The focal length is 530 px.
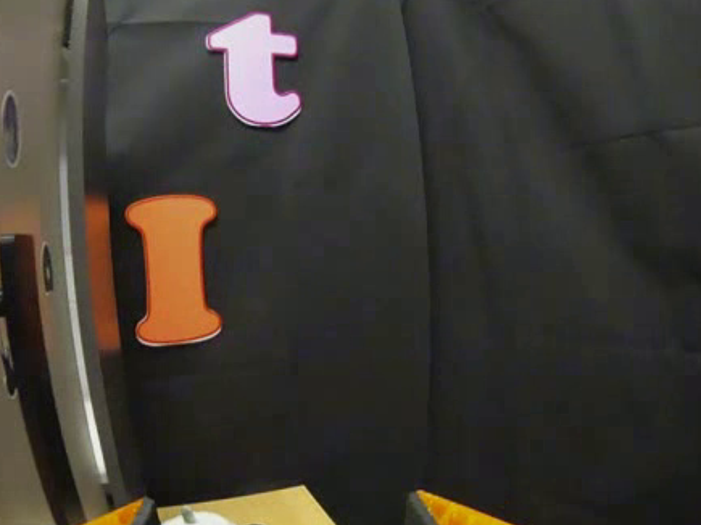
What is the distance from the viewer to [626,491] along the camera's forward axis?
0.354 meters

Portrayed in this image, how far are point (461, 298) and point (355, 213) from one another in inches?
5.92

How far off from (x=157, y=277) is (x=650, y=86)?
0.461 metres

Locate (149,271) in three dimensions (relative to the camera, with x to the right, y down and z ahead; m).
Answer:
(-0.183, 0.009, 0.444)

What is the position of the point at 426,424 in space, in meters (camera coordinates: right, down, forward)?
(0.092, 0.211, 0.567)

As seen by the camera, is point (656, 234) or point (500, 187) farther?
point (500, 187)

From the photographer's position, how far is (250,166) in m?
0.485

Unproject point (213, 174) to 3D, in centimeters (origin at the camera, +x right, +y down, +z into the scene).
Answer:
(-12.9, -9.6, 47.1)

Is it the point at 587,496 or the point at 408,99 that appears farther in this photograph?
the point at 408,99

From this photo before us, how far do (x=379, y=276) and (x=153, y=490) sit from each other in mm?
347

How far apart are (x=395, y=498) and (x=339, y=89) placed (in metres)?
0.533

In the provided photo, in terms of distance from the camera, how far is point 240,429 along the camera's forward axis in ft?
1.592

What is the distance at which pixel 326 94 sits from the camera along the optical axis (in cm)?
51.5

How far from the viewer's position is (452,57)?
522 millimetres

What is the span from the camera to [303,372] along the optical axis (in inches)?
20.13

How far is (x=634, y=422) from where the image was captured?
35.9 centimetres

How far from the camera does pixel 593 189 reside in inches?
15.48

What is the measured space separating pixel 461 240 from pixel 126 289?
338 mm

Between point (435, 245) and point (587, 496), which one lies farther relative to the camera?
point (435, 245)

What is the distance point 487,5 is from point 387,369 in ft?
1.492

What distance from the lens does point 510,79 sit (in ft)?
1.509
